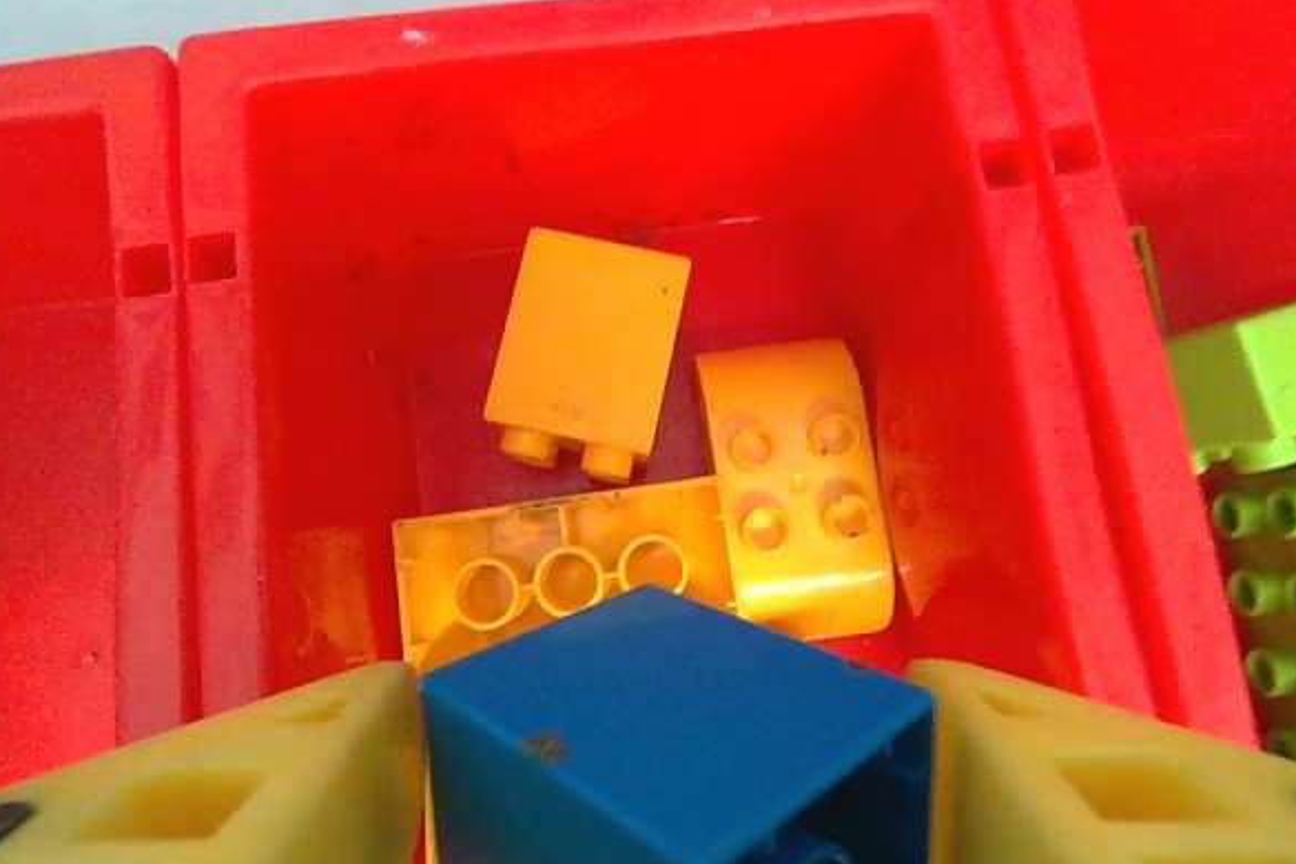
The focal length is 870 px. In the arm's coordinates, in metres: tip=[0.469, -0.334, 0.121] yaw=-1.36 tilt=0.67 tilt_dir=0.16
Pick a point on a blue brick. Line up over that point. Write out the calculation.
Blue brick: at (670, 732)
Spot straight below the gripper: (662, 708)
Offset right in the image ≈ 0.000 m
Offset up in the image ≈ 0.001 m
Image right, in the arm's axes = (cos(yaw), sin(yaw)) = (cos(-1.36), sin(-1.36)) = (0.209, -0.978)
Image up, in the arm's axes = (-sin(yaw), cos(yaw)) = (0.978, 0.209)
Move = offset right × image right + offset up × image up = 0.000 × (0.209, -0.978) + 0.001 × (0.978, 0.209) = (0.001, 0.000) m
Target = tip + move = (0.469, -0.334) + (0.001, 0.000) = (0.470, -0.334) m
Length of the move = √(0.001² + 0.000²) = 0.001 m
Lined up to begin with (within 0.02 m)? 0.001 < 0.02, so yes
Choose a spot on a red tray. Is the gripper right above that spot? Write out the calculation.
Red tray: at (603, 32)
Spot straight below the gripper: (662, 708)
Offset right in the image ≈ -0.007 m
Offset up in the image ≈ 0.092 m
Image right, in the arm's axes = (cos(yaw), sin(yaw)) = (cos(-1.36), sin(-1.36)) = (0.209, -0.978)
Image up, in the arm's axes = (-sin(yaw), cos(yaw)) = (0.978, 0.209)
Move = offset right × image right + offset up × image up = -0.007 × (0.209, -0.978) + 0.092 × (0.978, 0.209) = (0.089, 0.026) m
Target = tip + move = (0.469, -0.334) + (0.089, 0.026) = (0.558, -0.308) m
Length of the move = √(0.089² + 0.026²) = 0.093 m
Lined up (within 0.02 m)? 0.093 ≥ 0.02, so no
